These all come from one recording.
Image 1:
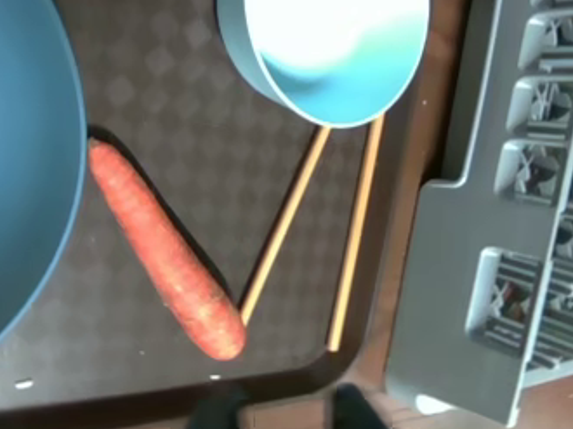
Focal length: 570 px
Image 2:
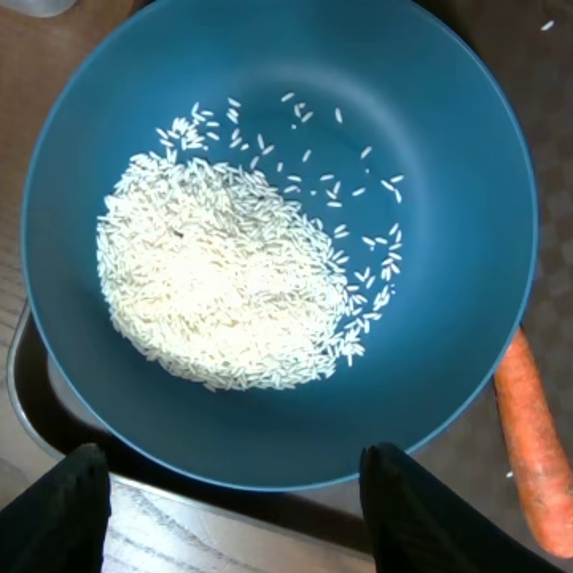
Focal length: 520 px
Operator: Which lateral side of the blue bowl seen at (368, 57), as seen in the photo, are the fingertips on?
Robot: left
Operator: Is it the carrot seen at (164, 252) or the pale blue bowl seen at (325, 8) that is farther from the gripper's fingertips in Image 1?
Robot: the pale blue bowl
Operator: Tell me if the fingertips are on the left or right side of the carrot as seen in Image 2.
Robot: left
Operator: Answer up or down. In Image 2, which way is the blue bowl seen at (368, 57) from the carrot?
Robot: up
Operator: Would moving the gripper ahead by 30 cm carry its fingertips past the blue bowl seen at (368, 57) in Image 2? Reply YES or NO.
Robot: YES
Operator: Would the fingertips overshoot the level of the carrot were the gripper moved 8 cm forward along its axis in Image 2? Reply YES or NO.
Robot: NO
